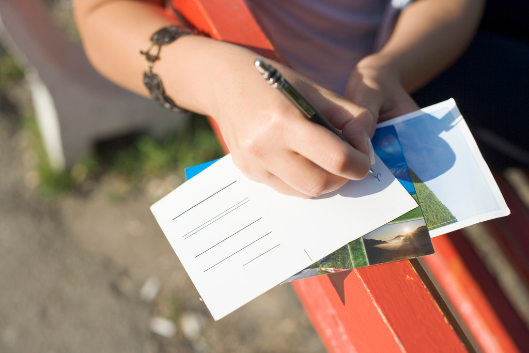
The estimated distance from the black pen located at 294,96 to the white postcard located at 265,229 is 91 mm.
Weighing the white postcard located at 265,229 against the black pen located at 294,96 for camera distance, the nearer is the black pen.
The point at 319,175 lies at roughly 262 mm from the camera.
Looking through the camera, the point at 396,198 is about 281 mm away.
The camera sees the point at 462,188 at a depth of 291 mm.
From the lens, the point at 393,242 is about 274 mm away.
